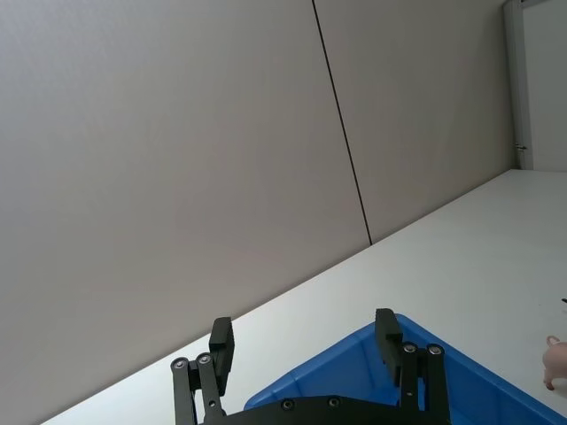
(1) how far apart the spot at column 166, row 111 and the spot at column 459, row 372
(Unit: cm) Leave out the unit.
Solution: 44.4
(2) Camera distance of the spot at column 505, row 149 (cm)? Leave out the unit.
Solution: 78.0
(3) Measure how far the spot at column 266, row 112 and the spot at column 505, row 149 are from each other. (Unit: cm) Leave out the unit.
Solution: 58.1
(4) Farther one, the spot at column 459, row 372 or the spot at column 481, row 289?
Solution: spot at column 481, row 289
(5) how far the spot at column 209, row 40 from the spot at column 481, row 289
(Unit: cm) Leave out the unit.
Solution: 49.9
